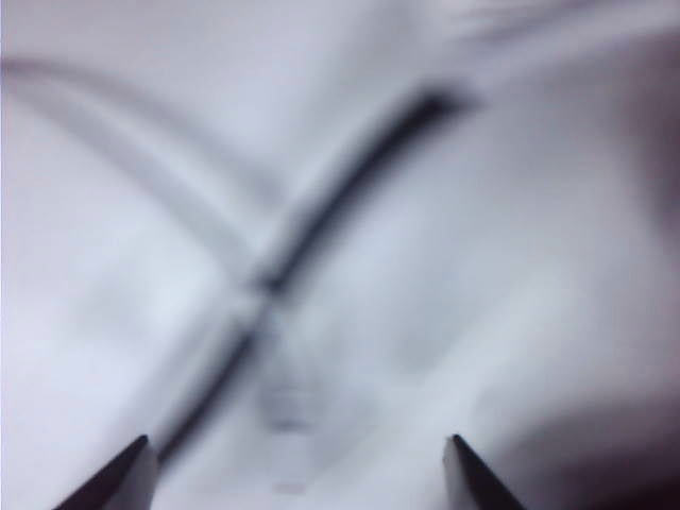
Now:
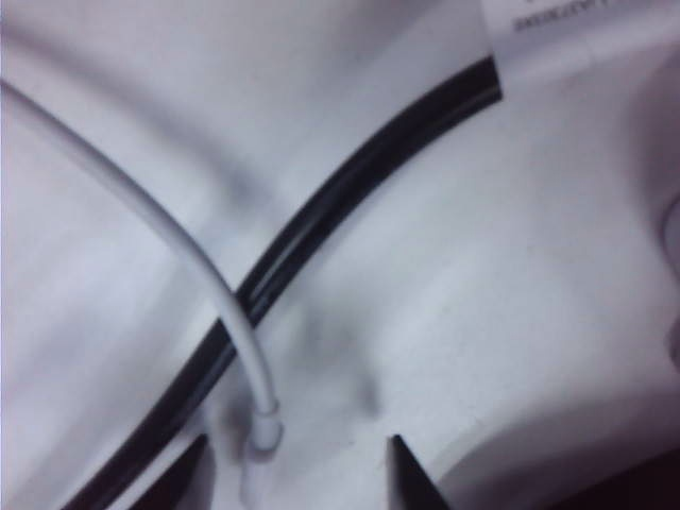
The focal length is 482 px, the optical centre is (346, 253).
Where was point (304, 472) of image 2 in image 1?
[346, 454]
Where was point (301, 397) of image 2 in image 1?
[343, 384]
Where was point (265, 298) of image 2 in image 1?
moved
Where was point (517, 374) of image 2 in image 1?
[551, 375]
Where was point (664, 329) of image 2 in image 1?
out of view
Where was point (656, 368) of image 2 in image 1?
out of view
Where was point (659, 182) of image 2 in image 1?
out of view
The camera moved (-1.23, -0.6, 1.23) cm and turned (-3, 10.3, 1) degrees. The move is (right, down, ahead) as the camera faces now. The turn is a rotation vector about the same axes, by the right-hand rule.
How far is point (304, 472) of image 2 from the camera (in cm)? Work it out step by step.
In image 1: (346, 454)
Lens distortion: small
With the camera's turn undone = (346, 454) rotated by (3, -10.3, -1) degrees = (263, 429)
Disparity in y = 429 - 472 = -43 px
Pixels from centre = 429 - 253 = 176 px
Depth = (focal length * move down - pixels from centre * move ahead) / disparity = (482 * (-0.6) - 176 * 1.23) / (-43) = (-289.2 - 216.48) / (-43) = -505.68 / (-43) = 11.8 cm
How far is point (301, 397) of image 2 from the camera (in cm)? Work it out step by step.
In image 1: (343, 384)
Lens distortion: small
With the camera's turn undone = (343, 384) rotated by (3, -10.3, -1) degrees = (258, 360)
Disparity in x = 258 - 301 = -43 px
Pixels from centre = 258 - 346 = -88 px
Depth = (focal length * move right - pixels from centre * move ahead) / disparity = (482 * (-1.23) - (-88) * 1.23) / (-43) = (-592.86 - (-108.24)) / (-43) = -484.62 / (-43) = 11.3 cm
